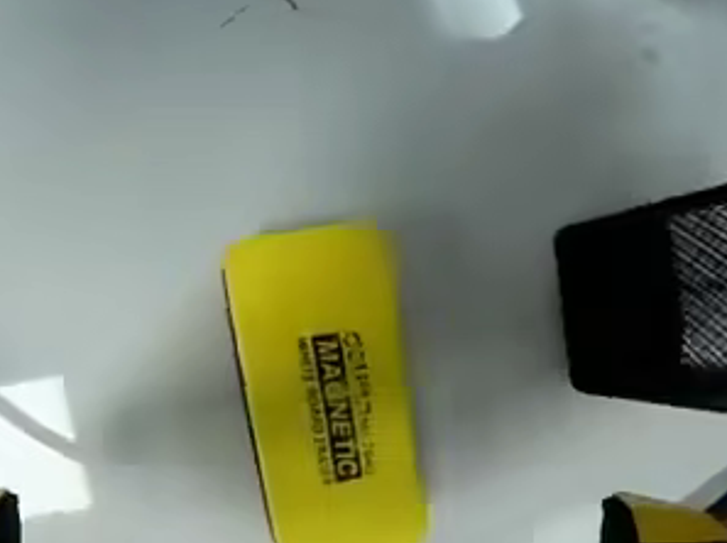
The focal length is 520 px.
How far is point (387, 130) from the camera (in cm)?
18.6
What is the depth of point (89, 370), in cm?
16.1
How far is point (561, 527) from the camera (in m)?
0.189
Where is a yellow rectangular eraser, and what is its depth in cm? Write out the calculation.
Location: (312, 292)
Opposite edges: (248, 412), (408, 389)
Size in pixels = sqrt((408 - 248)**2 + (412 - 389)**2) = 162 px
Physical size ~ 4.8 cm
Depth = focal length * physical size / size in pixels = 520 * 4.8 / 162 = 15.4 cm
